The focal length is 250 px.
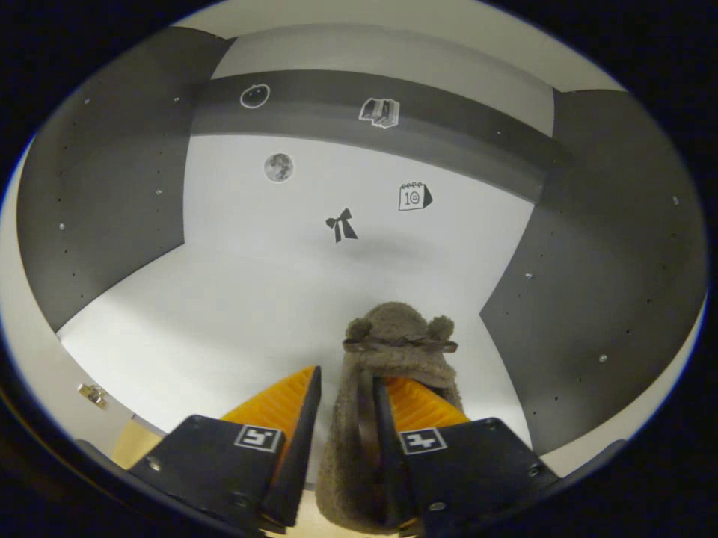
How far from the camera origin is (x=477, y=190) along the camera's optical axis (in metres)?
0.251

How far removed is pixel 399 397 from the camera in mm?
104

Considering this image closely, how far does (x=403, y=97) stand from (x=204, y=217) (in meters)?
0.331

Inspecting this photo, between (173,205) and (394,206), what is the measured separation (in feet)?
1.033

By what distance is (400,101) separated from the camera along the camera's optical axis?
208 millimetres

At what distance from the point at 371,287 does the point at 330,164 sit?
19.3cm

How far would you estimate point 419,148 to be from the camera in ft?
0.775

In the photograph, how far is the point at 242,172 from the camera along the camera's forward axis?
0.266 meters

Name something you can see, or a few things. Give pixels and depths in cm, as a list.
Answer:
- fuzzy brown shoe (393, 351): 13.0 cm
- shoe cabinet (288, 299): 28.4 cm

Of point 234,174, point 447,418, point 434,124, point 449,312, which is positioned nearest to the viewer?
point 447,418

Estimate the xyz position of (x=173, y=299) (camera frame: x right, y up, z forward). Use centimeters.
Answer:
(-21.8, -3.9, 21.9)

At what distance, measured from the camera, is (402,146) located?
23.8cm

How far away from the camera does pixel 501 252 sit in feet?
0.939

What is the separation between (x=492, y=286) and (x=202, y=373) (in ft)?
1.221

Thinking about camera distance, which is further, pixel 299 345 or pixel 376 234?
pixel 376 234

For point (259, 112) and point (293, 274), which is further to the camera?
point (293, 274)

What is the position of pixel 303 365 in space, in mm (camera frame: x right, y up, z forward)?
(-50, -99, 198)

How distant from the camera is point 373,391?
113 mm
